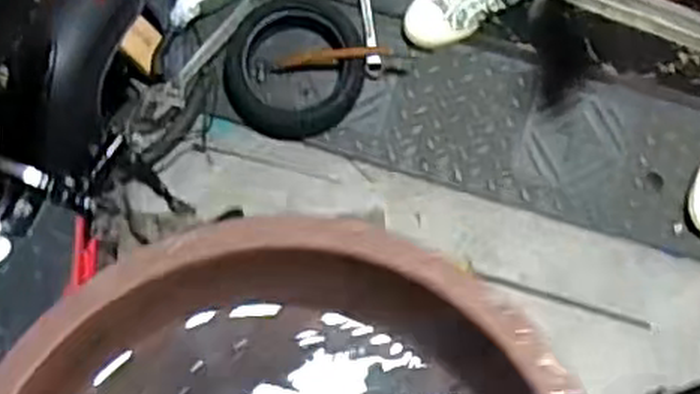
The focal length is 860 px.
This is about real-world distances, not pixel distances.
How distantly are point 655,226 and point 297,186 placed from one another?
59.4 centimetres

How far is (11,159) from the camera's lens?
0.879m

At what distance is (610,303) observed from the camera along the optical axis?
1385 mm

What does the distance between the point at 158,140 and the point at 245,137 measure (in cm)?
14.5

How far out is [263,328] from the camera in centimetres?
59.0

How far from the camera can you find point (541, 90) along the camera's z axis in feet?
4.776

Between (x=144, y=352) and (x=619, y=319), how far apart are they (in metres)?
0.995

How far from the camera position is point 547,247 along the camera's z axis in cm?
140.7

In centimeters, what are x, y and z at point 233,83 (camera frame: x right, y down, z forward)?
(-19.9, -19.5, 145.5)

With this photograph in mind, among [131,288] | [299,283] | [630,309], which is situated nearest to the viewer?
[131,288]

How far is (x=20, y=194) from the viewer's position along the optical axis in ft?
2.982

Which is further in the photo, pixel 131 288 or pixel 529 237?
pixel 529 237

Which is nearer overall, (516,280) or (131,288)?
(131,288)

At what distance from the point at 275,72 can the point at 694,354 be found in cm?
81.0

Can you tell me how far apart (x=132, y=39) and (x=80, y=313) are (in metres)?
0.975

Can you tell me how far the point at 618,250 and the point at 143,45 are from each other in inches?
33.51

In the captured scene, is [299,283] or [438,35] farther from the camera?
[438,35]

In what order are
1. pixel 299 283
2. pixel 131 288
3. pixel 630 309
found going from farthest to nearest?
pixel 630 309 > pixel 299 283 > pixel 131 288

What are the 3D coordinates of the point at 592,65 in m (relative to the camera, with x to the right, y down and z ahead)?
(0.415, -0.226, 1.465)

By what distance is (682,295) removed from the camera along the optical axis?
1370 mm

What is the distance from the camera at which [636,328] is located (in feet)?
4.493

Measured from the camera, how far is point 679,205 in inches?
55.95

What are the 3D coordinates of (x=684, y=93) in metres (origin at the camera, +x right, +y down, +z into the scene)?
(0.567, -0.176, 1.456)
